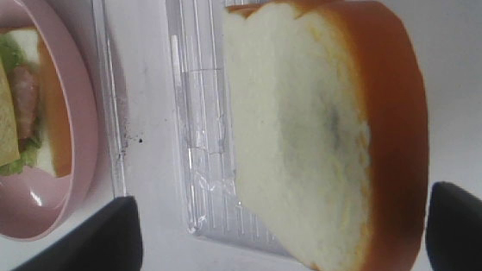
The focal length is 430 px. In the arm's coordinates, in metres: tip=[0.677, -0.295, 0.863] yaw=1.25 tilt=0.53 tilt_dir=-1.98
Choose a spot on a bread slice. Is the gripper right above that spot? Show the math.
Bread slice: pixel (294, 158)
Where the gripper would land: (331, 165)
Offset right in the image ≈ -0.021 m
Offset up in the image ≈ -0.007 m
Image right, in the arm's axes = (cos(yaw), sin(yaw)) = (cos(1.25), sin(1.25)) = (0.315, 0.949)
Image up, in the arm's axes = (-sin(yaw), cos(yaw)) = (-0.949, 0.315)
Move = offset right × image right + offset up × image up = -0.021 × (0.315, 0.949) + (-0.007) × (-0.949, 0.315) = (0.000, -0.022) m
Target = tip + move = (0.677, -0.295) + (0.000, -0.022) = (0.677, -0.317) m
Length of the move = √(0.000² + (-0.022)²) = 0.022 m
Lined up (within 0.02 m)? 0.022 ≥ 0.02, so no
